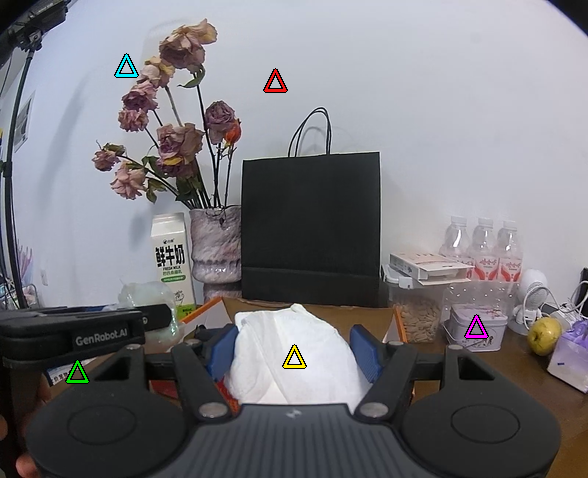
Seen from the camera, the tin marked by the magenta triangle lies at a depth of 38 centimetres.
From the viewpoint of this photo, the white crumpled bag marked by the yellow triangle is 12 centimetres away.
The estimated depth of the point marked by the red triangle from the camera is 51 centimetres.
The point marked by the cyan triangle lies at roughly 60 centimetres from the camera.
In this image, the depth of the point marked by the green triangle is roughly 33 centimetres.
